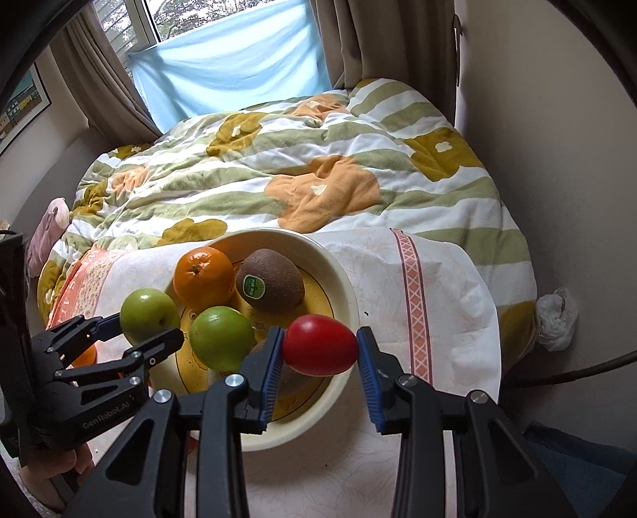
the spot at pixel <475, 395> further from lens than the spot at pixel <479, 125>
no

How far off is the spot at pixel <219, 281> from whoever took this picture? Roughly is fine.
20 centimetres

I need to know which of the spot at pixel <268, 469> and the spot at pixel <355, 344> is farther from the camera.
the spot at pixel <268, 469>

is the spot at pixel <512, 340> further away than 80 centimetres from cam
no

